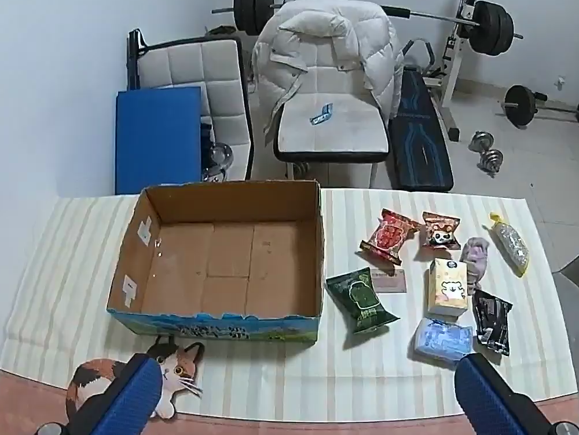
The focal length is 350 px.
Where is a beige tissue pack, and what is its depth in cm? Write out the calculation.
Pixel: (448, 291)
Edges: (446, 319), (449, 259)
Apparent size = √((449 - 446)² + (319 - 259)²) = 60 px
Actual size ≈ 10.6 cm
Depth = focal length × actual size / apparent size = 350 × 10.6 / 60 = 61.8 cm
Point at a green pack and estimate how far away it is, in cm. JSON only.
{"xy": [359, 300], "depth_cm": 57.0}
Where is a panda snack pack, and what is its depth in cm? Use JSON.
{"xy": [441, 230], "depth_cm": 64.9}
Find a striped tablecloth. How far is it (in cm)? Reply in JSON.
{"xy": [247, 379], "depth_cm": 53.7}
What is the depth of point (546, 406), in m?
0.486
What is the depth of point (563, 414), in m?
0.473
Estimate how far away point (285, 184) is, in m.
0.617
